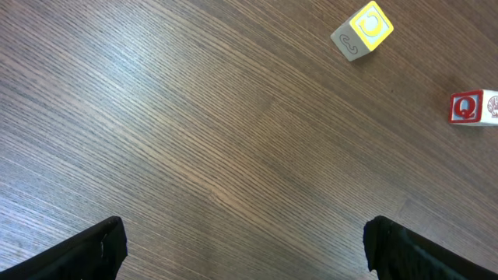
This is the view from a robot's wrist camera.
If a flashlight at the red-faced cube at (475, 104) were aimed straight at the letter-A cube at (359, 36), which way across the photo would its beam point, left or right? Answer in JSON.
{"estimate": "left"}
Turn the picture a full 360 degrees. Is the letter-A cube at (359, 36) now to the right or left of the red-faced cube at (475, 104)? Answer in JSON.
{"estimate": "left"}
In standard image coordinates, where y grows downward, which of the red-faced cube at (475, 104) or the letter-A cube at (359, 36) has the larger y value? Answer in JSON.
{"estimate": "the red-faced cube"}
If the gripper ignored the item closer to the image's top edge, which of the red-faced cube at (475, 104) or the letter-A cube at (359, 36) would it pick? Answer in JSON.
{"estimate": "the red-faced cube"}
